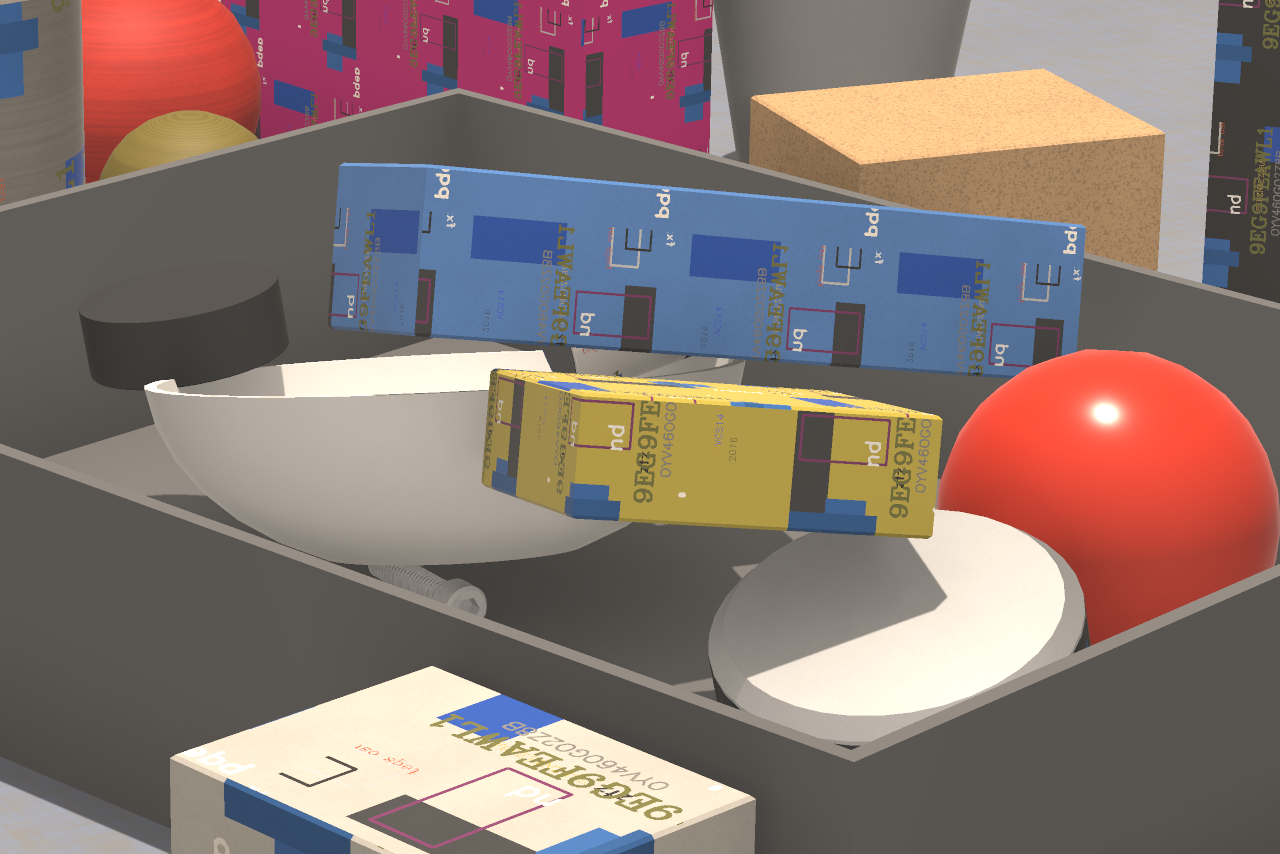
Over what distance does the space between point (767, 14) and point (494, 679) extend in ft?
1.84

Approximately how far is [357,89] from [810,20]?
15.7 cm

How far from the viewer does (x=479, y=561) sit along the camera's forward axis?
44.72 inches

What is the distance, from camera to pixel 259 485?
111.9 cm

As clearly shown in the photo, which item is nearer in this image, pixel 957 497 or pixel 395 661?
pixel 395 661

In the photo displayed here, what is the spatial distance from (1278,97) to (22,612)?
424 millimetres

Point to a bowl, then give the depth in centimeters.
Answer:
(373, 456), 109.8 centimeters

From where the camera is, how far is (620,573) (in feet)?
3.93

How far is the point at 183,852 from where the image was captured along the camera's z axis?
0.93 metres

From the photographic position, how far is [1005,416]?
3.619 ft

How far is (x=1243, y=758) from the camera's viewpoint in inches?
39.68

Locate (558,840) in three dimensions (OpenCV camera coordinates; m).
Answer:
(-0.015, 0.078, 0.891)

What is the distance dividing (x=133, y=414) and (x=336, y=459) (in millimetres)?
204

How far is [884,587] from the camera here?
1.06m

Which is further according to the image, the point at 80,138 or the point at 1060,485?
the point at 80,138

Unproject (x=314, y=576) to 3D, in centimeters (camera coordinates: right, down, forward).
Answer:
(-6.9, 3.2, 99.7)

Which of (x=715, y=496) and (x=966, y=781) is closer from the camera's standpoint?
(x=966, y=781)

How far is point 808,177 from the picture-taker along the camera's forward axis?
130.8 cm
